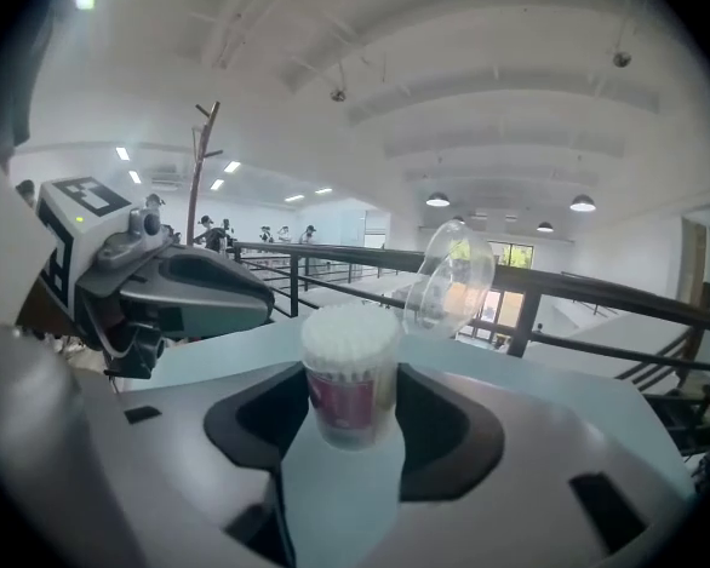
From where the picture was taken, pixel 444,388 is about 6.1 centimeters away.
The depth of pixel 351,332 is 8.4 centimeters.
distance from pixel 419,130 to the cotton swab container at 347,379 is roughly 474.3 centimeters
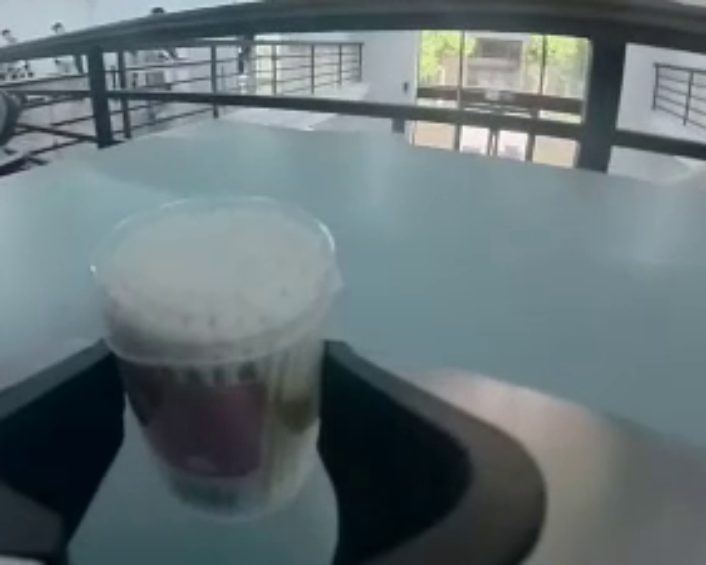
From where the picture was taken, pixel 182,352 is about 7.0 centimeters away.
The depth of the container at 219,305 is 7.5 centimeters.
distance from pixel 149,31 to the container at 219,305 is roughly 113.5 centimeters
